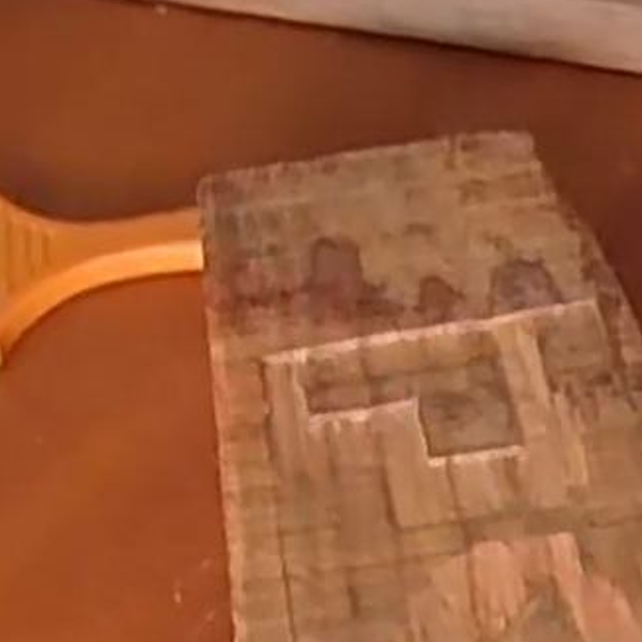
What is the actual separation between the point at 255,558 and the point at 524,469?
0.221 ft

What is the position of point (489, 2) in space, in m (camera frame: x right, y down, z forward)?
(0.058, -0.107, 0.462)

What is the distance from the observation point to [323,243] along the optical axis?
36.4cm

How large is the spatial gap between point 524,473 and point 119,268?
156 millimetres

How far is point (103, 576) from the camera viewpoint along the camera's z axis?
344mm

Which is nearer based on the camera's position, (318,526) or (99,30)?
(318,526)

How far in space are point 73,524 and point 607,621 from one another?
0.152 m

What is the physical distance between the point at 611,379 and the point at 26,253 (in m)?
0.188

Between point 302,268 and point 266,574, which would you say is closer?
point 266,574

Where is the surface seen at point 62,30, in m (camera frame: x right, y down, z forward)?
(-0.097, -0.108, 0.521)

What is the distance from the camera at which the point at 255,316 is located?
0.348 meters

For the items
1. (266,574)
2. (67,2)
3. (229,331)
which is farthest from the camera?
(67,2)

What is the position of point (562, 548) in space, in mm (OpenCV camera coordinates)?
(55, 51, 292)

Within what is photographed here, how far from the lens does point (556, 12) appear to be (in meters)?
0.458

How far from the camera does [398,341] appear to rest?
1.108 ft

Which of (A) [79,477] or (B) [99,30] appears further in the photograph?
(B) [99,30]

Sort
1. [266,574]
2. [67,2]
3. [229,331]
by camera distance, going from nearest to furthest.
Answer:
[266,574] < [229,331] < [67,2]

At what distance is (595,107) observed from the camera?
454mm

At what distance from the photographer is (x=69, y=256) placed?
0.412 metres

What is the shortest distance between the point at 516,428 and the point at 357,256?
0.232ft

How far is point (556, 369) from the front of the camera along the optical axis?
1.070 feet

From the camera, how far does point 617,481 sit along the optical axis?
301 mm

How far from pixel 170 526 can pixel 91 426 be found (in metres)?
0.043
